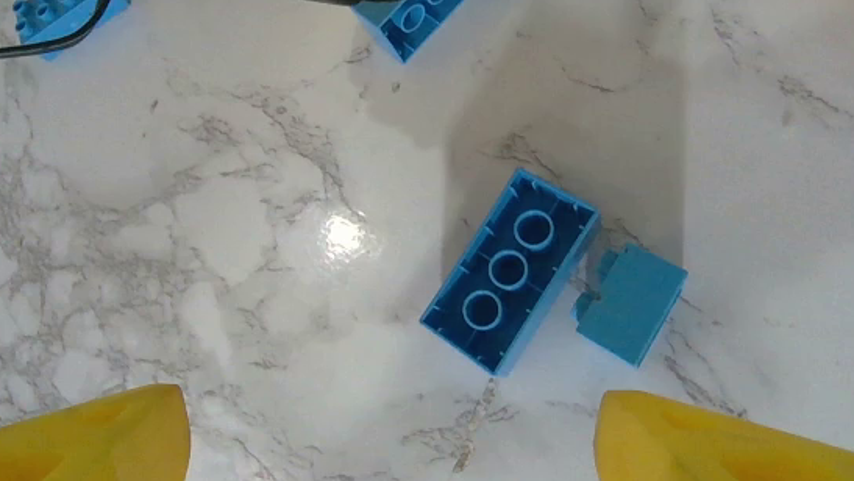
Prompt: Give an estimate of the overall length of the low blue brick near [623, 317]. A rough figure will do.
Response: approx. 3 cm

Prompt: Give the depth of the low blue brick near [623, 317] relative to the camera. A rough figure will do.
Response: approx. 18 cm

